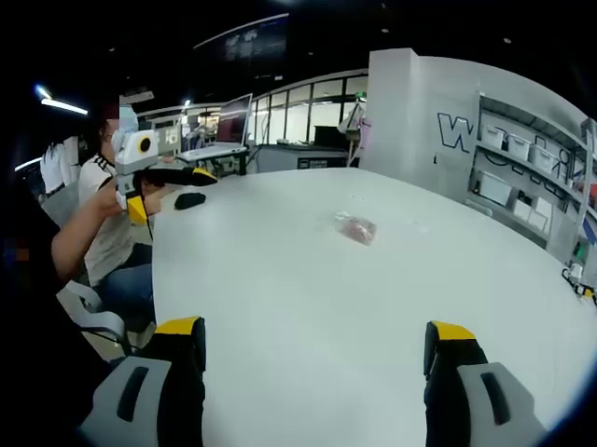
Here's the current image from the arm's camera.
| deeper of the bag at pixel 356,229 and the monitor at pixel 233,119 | monitor |
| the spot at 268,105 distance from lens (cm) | 453 |
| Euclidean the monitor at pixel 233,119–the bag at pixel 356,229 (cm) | 74 |
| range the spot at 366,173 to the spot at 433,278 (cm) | 105 |
